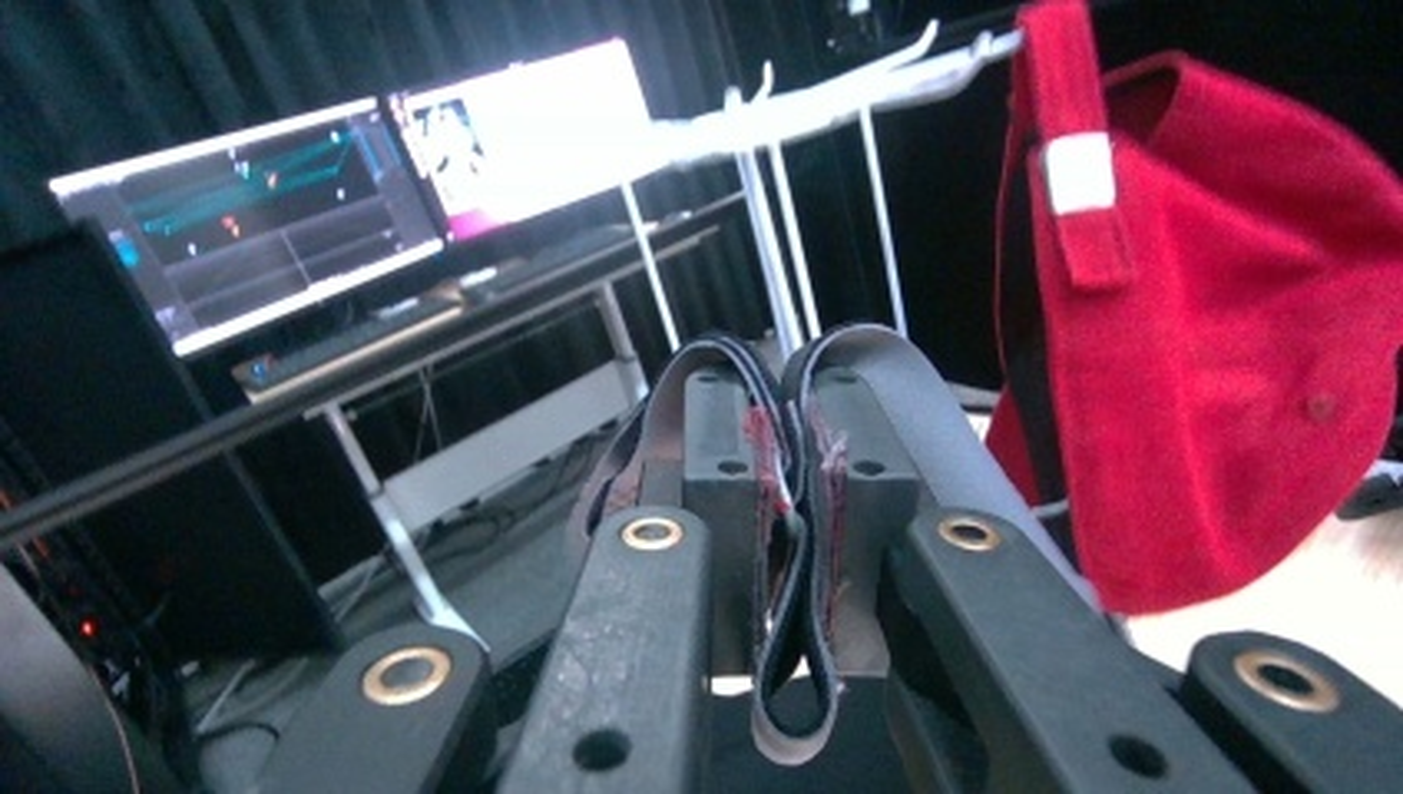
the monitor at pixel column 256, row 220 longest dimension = 0.57 m.
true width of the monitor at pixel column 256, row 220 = 0.35 m.
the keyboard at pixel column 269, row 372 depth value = 1.40 m.
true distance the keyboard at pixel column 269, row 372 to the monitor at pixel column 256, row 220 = 0.32 m.
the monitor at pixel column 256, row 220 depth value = 1.44 m.
